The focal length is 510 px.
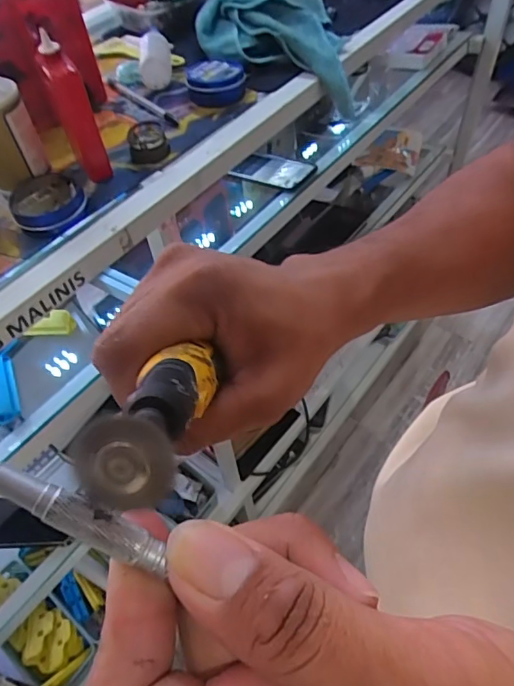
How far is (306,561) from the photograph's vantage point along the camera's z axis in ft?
0.418

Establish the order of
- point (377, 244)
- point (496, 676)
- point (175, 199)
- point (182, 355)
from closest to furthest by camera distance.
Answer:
point (496, 676)
point (182, 355)
point (377, 244)
point (175, 199)

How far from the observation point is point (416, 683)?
0.100 m

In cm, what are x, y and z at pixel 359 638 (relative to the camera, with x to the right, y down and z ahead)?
(2.1, 6.1, 10.6)

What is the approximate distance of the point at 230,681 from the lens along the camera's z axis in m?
0.117

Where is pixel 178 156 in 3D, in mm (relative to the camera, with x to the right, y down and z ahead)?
(-76, -181, 493)

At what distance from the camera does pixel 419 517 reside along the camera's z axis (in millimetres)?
287

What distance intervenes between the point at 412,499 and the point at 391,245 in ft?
0.488

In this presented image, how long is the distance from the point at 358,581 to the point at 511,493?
0.375 feet

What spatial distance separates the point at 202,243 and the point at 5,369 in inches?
23.30

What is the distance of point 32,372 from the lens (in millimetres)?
878

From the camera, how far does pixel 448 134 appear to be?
244.3cm

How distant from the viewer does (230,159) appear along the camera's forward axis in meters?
0.518

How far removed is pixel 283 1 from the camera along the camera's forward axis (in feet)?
1.901

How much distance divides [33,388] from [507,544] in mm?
826

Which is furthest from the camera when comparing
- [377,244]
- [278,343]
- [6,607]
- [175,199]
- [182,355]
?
[6,607]

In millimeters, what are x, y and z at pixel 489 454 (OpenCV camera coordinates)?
(105, 50, 230)

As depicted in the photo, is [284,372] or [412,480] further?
[412,480]

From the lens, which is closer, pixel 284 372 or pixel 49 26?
pixel 284 372

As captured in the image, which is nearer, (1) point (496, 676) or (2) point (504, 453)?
(1) point (496, 676)

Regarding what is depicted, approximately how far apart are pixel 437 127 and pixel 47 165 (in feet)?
7.717

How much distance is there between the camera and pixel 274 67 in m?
0.583

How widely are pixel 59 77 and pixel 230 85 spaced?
0.639 ft
